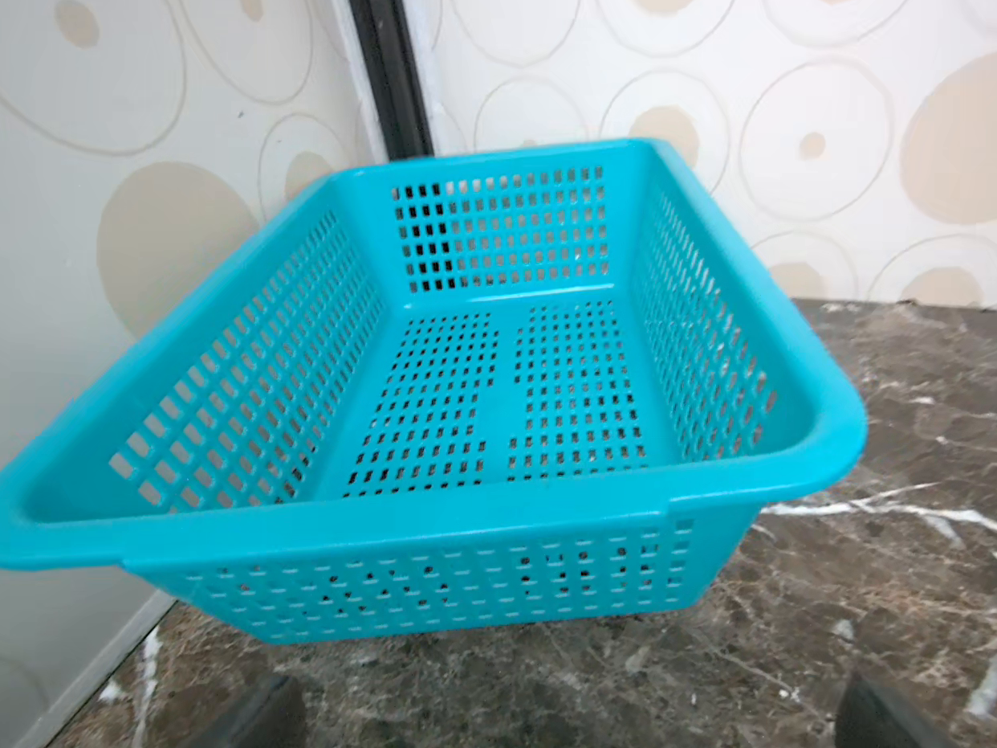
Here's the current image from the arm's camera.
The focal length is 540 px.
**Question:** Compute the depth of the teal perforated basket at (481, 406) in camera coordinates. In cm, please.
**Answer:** 34.2 cm

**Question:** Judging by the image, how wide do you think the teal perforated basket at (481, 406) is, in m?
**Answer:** 0.260 m

